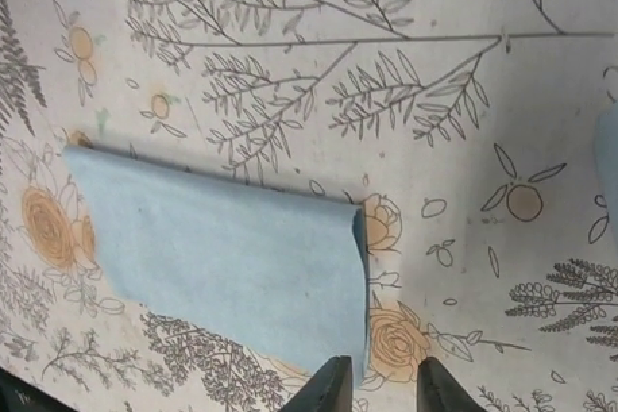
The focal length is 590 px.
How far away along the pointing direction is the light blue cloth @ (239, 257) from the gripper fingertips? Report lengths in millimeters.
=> 60 mm ahead.
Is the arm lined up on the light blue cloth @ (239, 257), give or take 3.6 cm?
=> No
